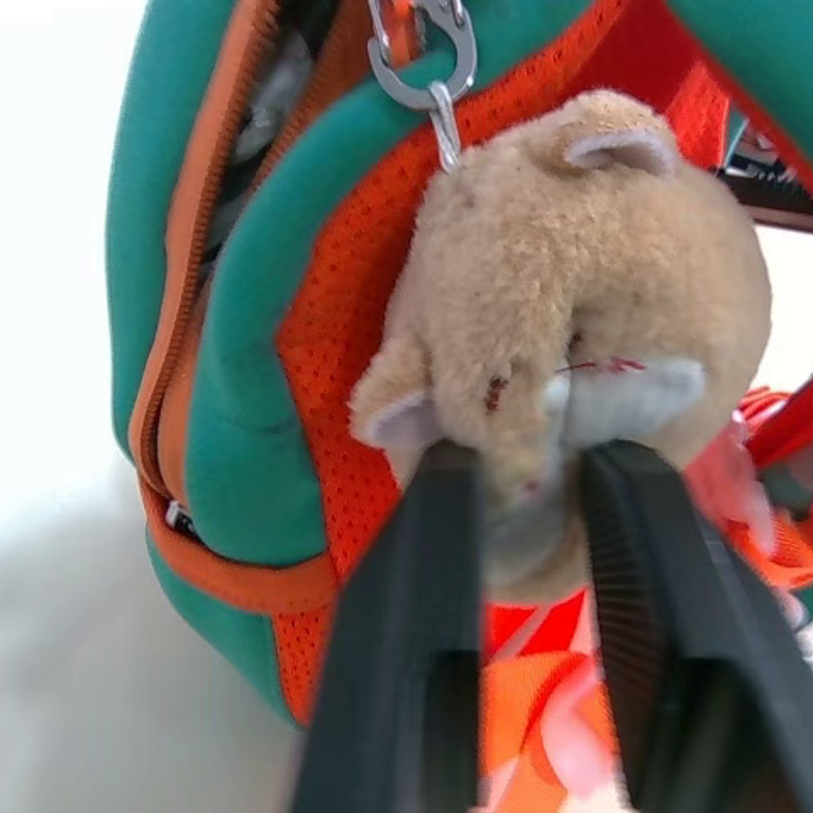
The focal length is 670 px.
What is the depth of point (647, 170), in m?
0.09
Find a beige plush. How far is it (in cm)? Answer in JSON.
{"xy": [581, 300], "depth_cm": 8.3}
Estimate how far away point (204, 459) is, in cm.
11.2
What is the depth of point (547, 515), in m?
0.10
